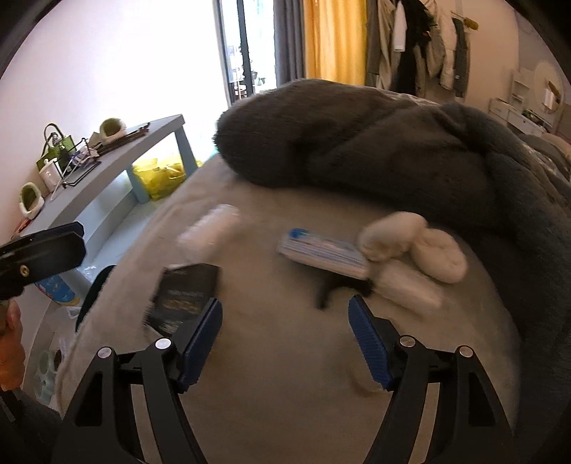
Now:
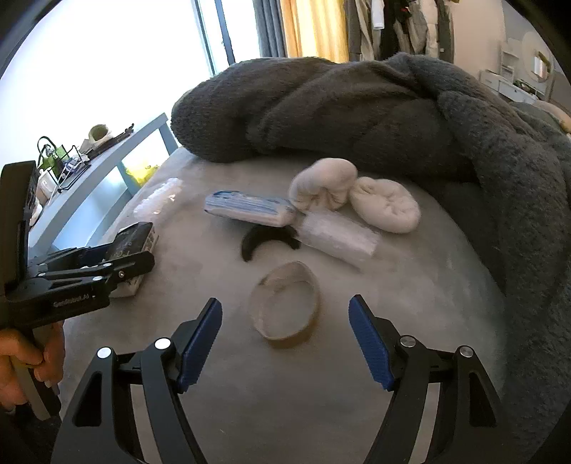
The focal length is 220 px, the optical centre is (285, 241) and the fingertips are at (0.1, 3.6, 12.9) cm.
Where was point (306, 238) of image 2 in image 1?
[383, 290]
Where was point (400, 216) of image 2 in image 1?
[453, 268]
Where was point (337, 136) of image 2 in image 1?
[402, 183]
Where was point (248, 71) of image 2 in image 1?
[315, 94]
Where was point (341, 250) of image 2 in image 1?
[414, 303]
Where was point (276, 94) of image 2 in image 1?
[344, 126]
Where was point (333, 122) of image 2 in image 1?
[403, 169]
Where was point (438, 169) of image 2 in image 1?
[480, 223]
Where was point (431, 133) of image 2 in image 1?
[480, 190]
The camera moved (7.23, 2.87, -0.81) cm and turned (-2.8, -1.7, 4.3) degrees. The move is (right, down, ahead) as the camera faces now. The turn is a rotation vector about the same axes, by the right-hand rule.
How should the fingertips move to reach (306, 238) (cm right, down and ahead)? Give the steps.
Same point in image 1: (383, 290)
Lens distortion: too large to triangulate
Depth ≈ 17.6 cm
Right of the camera = (x - centre x) · depth / focal length = (306 - 285) · 17.6 / 220 = 1.7 cm
Down from the camera = (y - centre y) · depth / focal length = (238 - 241) · 17.6 / 220 = -0.2 cm
Offset = (right, down, depth) - fingertips = (1.7, -0.2, 17.6) - (0.1, 3.6, 12.9) = (1.6, -3.8, 4.7) cm
Between the fingers? no
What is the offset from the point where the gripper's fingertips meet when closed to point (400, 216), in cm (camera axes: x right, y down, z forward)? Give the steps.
Same point in image 1: (453, 268)
Lens distortion: too large to triangulate
Depth ≈ 17.1 cm
Right of the camera ≈ 10.0 cm
Down from the camera ≈ -2.2 cm
Offset = (right, down, depth) - fingertips = (10.0, -2.2, 17.1) - (0.1, 3.6, 12.9) = (9.9, -5.8, 4.2) cm
Between the fingers? no
